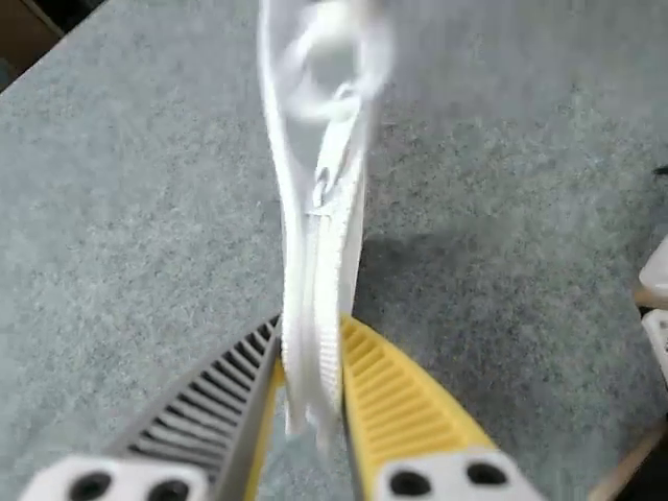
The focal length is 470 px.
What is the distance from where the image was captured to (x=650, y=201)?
0.979 ft

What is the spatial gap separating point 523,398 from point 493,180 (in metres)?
0.142

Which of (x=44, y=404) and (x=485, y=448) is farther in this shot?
(x=44, y=404)

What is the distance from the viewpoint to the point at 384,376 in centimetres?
10.4

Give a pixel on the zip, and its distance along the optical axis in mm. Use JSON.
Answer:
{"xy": [325, 193], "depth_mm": 118}

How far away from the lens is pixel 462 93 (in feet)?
1.159

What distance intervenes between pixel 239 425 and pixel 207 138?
0.332 metres

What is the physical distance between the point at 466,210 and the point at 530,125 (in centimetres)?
7.8

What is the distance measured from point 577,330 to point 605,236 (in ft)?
0.208

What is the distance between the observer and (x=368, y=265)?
32.0 centimetres

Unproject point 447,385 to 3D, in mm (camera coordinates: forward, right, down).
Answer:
(284, 74, 84)

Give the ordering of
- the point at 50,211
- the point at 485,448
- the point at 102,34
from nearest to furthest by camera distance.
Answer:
1. the point at 485,448
2. the point at 50,211
3. the point at 102,34

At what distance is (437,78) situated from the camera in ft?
1.189

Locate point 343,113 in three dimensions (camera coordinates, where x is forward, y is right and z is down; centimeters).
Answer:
(12.2, 0.6, -3.4)

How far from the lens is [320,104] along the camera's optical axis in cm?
12.5

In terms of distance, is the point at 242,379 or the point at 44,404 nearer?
the point at 242,379

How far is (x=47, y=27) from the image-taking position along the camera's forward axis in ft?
3.662

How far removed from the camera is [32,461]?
0.319 m
